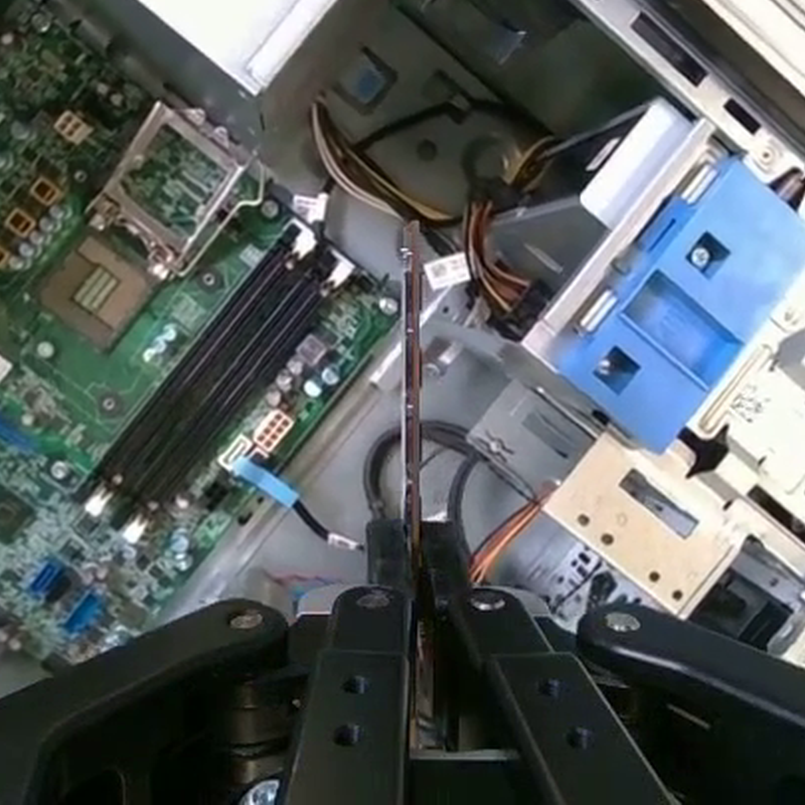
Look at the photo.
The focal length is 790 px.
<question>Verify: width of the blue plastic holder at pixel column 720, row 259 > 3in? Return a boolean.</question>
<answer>False</answer>
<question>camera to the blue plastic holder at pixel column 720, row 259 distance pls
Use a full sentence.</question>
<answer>The camera sees the blue plastic holder at pixel column 720, row 259 at a depth of 234mm.</answer>
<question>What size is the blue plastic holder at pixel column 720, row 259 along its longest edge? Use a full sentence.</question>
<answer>The span of the blue plastic holder at pixel column 720, row 259 along its longest direction is 82mm.</answer>
